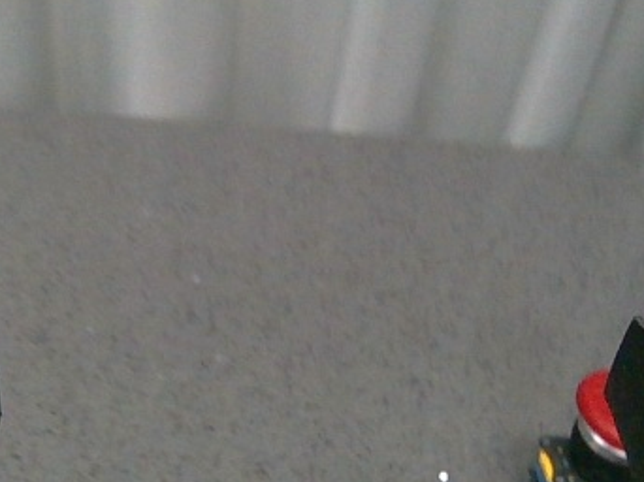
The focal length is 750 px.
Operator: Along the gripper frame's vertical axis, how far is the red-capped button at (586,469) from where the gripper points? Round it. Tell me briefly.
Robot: The gripper should go 7 in down.
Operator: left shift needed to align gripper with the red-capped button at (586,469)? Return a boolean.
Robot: false
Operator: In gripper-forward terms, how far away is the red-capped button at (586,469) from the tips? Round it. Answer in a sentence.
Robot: The axial distance from the jaws to the red-capped button at (586,469) is 5 in.
